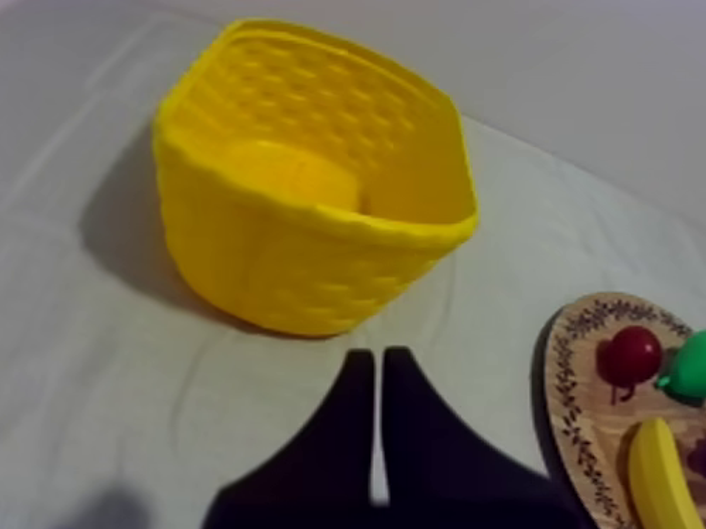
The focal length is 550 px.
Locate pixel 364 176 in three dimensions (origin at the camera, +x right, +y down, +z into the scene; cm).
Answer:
(1.0, -7.9, 48.4)

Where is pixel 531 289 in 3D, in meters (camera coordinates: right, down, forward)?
(0.168, 0.023, 0.497)

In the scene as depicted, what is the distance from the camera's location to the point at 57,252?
1.112 ft

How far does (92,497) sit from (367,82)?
375 mm

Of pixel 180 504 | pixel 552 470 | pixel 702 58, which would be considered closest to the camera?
pixel 180 504

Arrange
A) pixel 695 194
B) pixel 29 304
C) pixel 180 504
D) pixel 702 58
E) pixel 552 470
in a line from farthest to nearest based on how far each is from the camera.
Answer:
pixel 695 194, pixel 702 58, pixel 552 470, pixel 29 304, pixel 180 504

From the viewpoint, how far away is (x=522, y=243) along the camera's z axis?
1.797 feet

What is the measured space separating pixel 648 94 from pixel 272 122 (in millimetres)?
525

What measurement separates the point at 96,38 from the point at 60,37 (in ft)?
0.15

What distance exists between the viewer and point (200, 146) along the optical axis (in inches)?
15.72

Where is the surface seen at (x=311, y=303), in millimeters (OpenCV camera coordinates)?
(-24, 23, 326)

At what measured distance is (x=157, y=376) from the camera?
305 mm

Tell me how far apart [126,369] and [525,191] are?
497mm

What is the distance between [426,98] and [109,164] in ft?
0.88

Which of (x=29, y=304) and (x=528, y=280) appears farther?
(x=528, y=280)

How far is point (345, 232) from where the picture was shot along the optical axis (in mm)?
279

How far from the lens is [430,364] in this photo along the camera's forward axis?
15.27 inches

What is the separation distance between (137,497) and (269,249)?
14.9 cm

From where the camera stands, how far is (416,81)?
0.44m

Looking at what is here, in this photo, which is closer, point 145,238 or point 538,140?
point 145,238

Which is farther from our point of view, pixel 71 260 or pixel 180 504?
pixel 71 260

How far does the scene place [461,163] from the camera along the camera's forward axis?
371 mm

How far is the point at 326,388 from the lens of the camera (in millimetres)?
340
